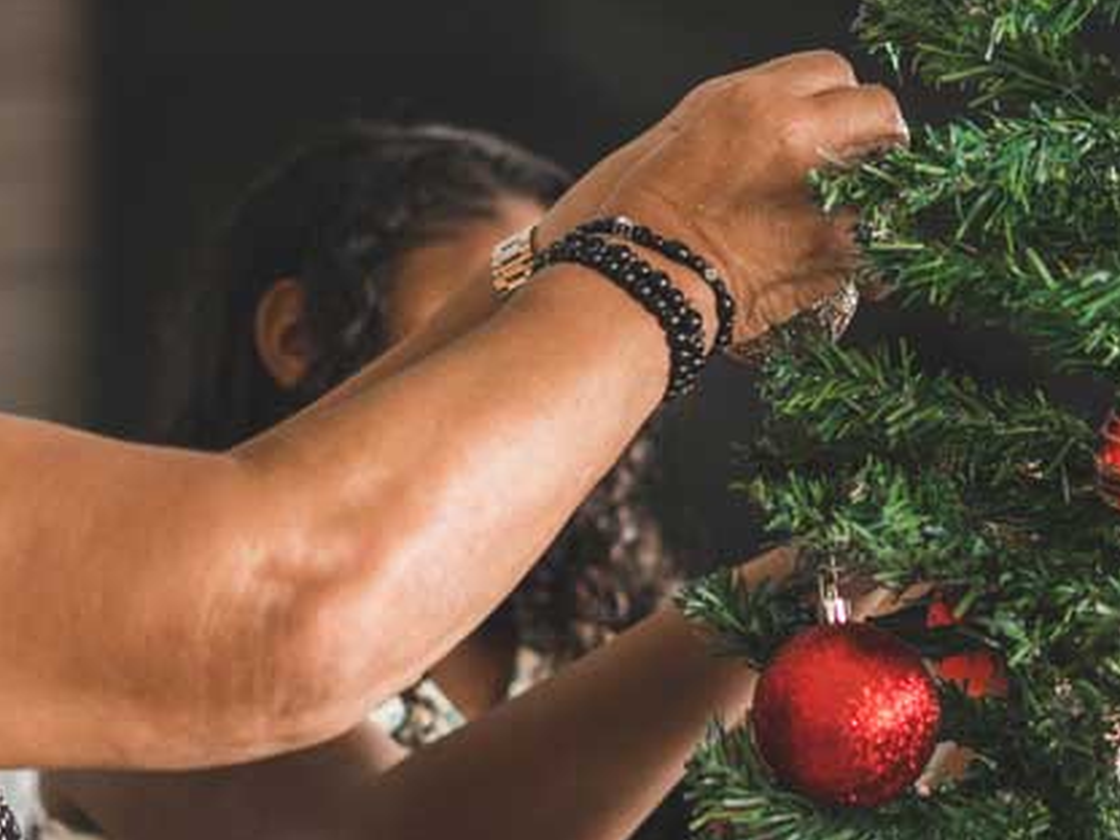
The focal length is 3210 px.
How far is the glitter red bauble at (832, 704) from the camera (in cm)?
111.5
